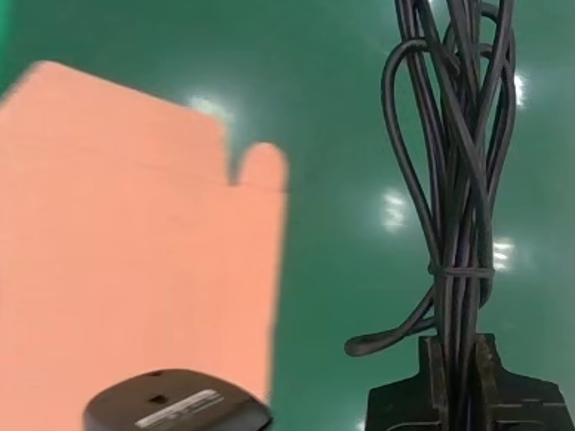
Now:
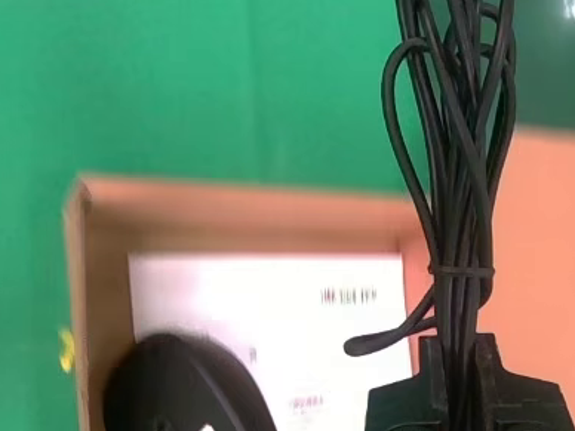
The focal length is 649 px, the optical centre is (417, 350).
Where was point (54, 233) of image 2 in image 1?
out of view
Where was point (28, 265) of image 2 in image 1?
out of view
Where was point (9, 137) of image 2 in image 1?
out of view
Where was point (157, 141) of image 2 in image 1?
out of view
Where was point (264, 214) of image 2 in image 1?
out of view
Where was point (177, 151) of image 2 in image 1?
out of view
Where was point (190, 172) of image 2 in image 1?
out of view
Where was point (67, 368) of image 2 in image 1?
out of view
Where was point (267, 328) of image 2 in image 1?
out of view
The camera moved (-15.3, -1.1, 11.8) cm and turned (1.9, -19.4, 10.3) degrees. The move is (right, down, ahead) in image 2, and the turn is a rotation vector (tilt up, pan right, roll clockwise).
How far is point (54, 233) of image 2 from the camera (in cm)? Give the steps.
Same point in image 1: out of view, so can't triangulate
Estimated depth ≈ 28.3 cm
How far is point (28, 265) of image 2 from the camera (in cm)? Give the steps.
Same point in image 1: out of view, so can't triangulate
Estimated depth ≈ 27.6 cm
